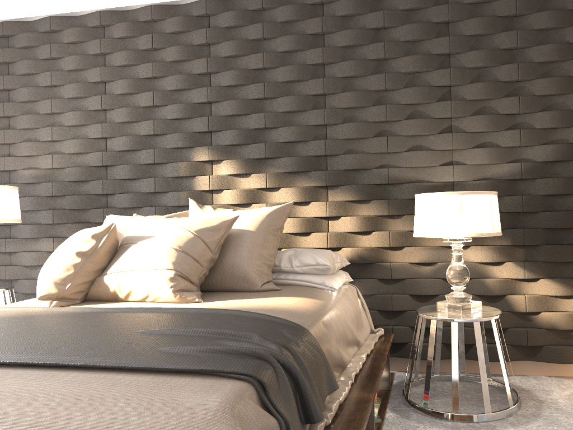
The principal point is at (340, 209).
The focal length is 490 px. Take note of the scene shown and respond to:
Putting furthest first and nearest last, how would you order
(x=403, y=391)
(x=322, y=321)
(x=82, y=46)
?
(x=82, y=46) > (x=403, y=391) > (x=322, y=321)

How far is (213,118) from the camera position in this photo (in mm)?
3311

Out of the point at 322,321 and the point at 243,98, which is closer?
the point at 322,321

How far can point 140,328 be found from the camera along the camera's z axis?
163 centimetres

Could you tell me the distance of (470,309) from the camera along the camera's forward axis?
2.56 metres

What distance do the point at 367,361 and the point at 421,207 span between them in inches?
32.7

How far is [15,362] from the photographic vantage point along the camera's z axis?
135 centimetres

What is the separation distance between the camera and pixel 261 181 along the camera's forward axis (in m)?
3.25

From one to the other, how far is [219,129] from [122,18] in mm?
1103

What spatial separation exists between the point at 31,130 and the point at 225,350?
3093 mm

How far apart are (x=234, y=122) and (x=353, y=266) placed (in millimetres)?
1249

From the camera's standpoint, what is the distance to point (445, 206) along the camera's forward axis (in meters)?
2.45

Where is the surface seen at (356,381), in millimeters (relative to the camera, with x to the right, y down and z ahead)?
(70, 758, 2183)

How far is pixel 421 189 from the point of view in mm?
3049

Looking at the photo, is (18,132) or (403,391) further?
(18,132)

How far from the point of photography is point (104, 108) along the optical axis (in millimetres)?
3456

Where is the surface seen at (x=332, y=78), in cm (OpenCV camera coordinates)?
(-5, -85, 317)

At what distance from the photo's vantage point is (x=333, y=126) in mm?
3196

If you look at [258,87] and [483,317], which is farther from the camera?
[258,87]

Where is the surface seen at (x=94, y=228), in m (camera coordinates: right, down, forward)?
(-1.16, 0.09, 2.31)

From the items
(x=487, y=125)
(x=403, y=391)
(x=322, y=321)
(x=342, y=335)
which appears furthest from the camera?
(x=487, y=125)

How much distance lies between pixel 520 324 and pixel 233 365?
216 centimetres

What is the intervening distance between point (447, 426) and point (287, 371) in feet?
3.93
